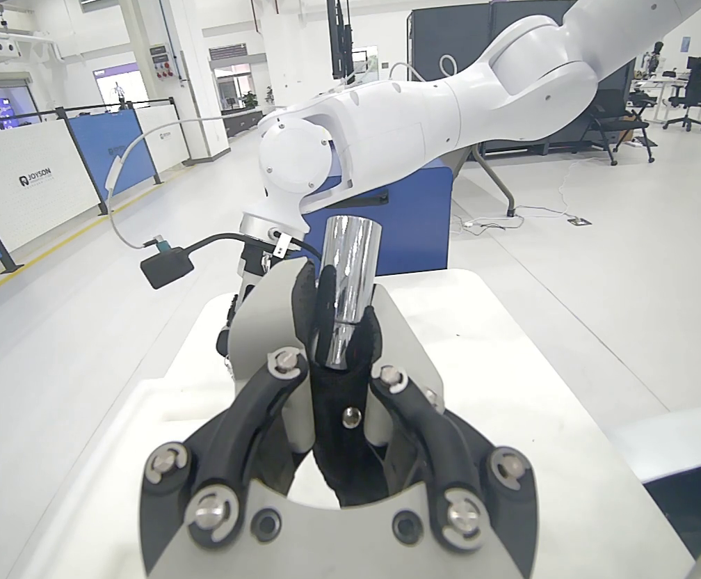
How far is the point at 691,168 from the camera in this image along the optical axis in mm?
3281

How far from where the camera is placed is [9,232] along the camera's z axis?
108.82 inches

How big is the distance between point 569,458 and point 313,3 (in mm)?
7809

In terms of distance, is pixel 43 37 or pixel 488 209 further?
pixel 43 37

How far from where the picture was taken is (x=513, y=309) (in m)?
1.654

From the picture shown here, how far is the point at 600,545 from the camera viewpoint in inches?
11.06

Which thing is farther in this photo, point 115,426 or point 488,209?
point 488,209

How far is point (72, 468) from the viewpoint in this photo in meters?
1.067

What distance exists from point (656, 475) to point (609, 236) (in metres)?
2.122

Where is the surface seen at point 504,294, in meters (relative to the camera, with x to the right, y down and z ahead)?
(0.809, 0.027, 1.762)

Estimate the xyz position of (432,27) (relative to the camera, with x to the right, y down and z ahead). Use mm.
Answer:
(878, -2803, 3493)

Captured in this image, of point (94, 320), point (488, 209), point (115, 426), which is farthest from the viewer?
point (488, 209)

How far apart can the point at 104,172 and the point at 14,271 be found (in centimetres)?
172.2

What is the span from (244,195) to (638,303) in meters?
3.673

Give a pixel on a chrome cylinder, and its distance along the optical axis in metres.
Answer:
[348,280], 0.123 metres

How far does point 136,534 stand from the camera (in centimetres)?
29.6

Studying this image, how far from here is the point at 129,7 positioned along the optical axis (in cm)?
410.7

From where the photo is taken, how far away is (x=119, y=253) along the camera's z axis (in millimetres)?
2719
